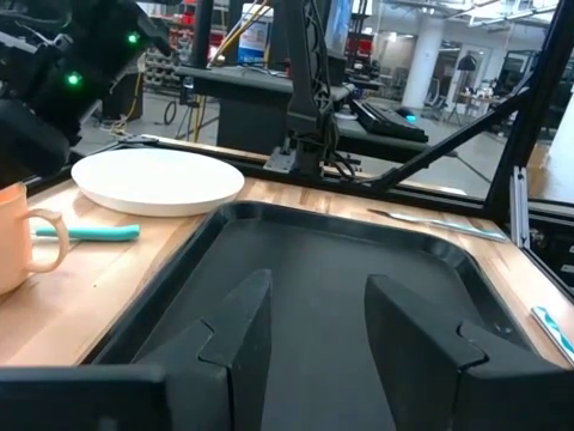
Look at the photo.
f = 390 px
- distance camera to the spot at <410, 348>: 75 mm
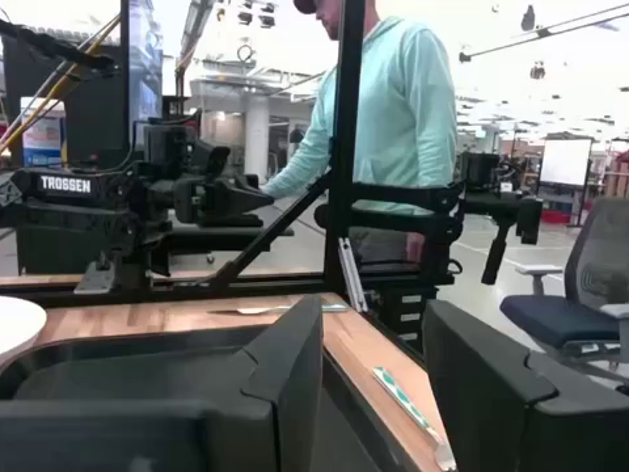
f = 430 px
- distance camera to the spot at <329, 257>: 854 mm
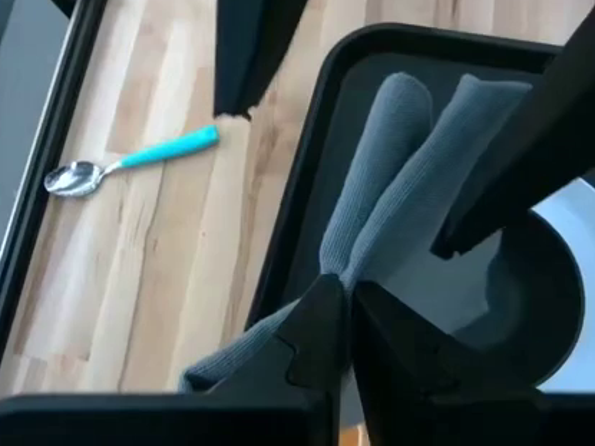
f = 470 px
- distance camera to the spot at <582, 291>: 318 mm
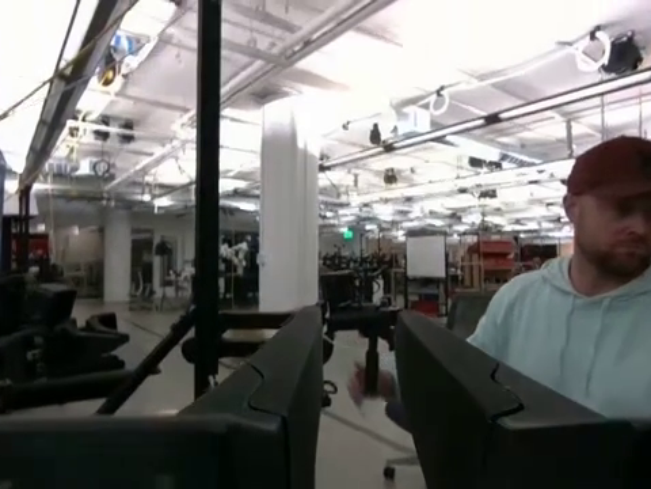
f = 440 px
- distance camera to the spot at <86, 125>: 5261 mm
